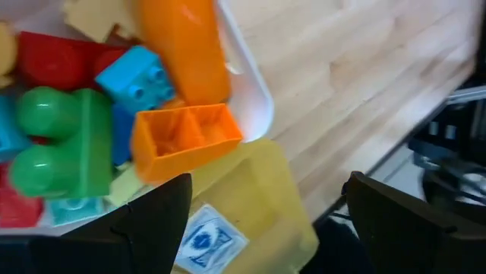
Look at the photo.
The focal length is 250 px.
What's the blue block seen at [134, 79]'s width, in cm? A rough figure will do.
about 3 cm
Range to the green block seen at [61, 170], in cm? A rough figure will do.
about 13 cm
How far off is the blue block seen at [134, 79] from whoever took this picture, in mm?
about 136 mm
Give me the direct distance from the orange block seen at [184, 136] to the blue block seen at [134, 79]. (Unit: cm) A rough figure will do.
about 5 cm
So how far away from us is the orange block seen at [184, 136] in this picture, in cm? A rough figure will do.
about 17 cm
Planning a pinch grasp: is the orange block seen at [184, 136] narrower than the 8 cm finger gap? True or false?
true
